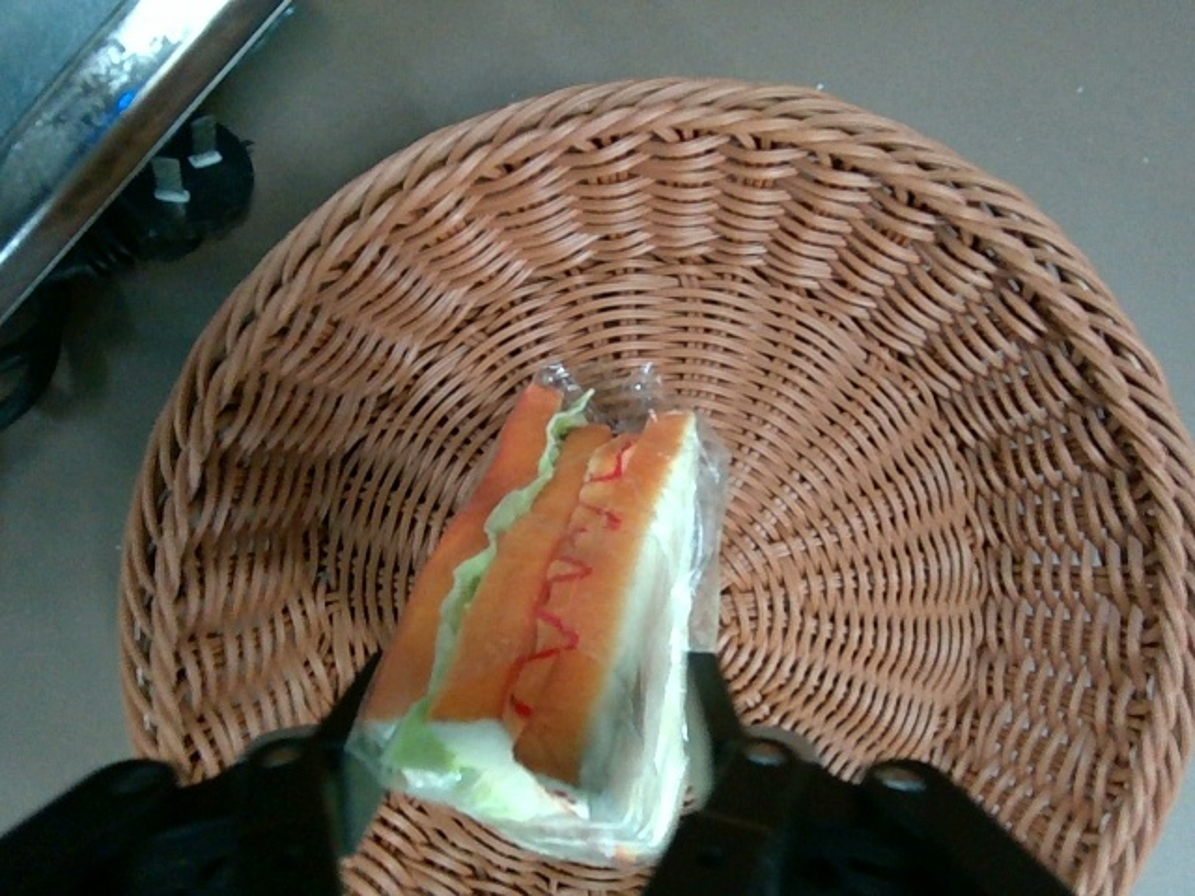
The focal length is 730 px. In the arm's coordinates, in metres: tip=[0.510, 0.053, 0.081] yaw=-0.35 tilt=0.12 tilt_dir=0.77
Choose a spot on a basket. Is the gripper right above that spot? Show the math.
Basket: at (960, 546)
Where the gripper would land: (548, 689)
Offset right in the image ~ 0.133 m
Offset up in the image ~ 0.019 m
Image right, in the arm's axes = (cos(yaw), sin(yaw)) = (cos(-0.35), sin(-0.35)) = (0.939, -0.343)
Image up, in the arm's axes = (-sin(yaw), cos(yaw)) = (0.343, 0.939)
Move = offset right * image right + offset up * image up = 0.133 * (0.939, -0.343) + 0.019 * (0.343, 0.939) = (0.131, -0.028) m
Goal = tip + move = (0.510, 0.053) + (0.131, -0.028) = (0.641, 0.025) m
Distance to move = sqrt(0.131**2 + (-0.028)**2) = 0.134 m
Lined up (within 0.02 m)? 0.134 >= 0.02, so no
